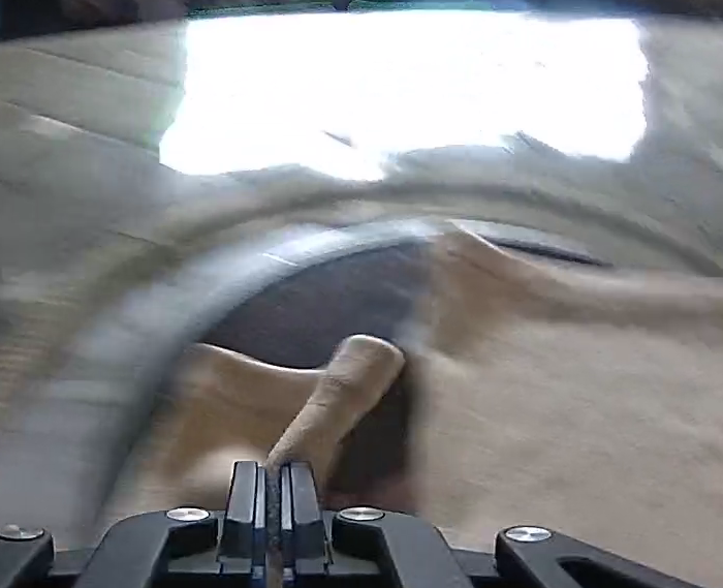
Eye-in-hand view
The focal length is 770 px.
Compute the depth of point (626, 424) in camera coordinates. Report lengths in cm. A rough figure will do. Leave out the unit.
22
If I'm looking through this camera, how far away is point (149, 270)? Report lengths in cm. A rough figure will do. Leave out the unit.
26
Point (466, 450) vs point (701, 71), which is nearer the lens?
point (466, 450)
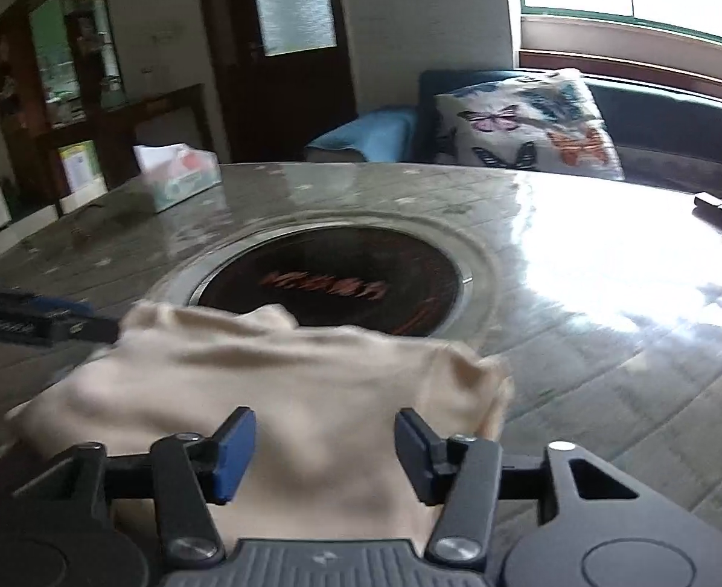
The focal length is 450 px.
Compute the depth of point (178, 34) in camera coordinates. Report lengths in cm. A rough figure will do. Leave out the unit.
220
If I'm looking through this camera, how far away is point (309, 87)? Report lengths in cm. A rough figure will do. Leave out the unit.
229
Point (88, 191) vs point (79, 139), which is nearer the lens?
point (79, 139)
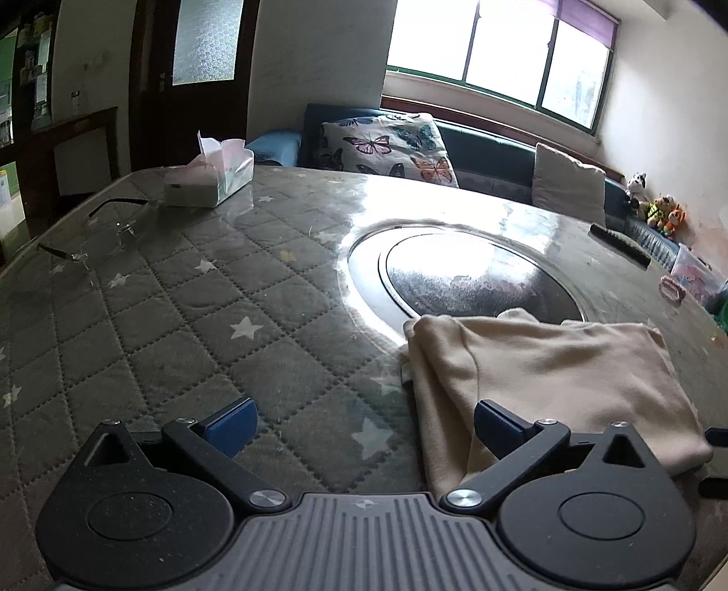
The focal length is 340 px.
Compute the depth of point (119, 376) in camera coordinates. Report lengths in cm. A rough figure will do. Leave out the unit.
18
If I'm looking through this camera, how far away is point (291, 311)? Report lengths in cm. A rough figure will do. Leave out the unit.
25
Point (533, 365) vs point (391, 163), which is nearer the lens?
point (533, 365)
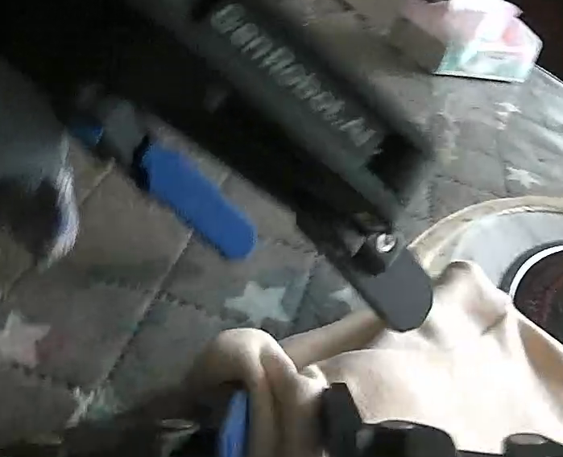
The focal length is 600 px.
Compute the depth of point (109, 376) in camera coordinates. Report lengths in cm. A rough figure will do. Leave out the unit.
19
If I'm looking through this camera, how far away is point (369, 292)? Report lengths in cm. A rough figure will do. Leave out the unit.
17
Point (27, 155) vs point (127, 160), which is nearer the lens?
point (27, 155)
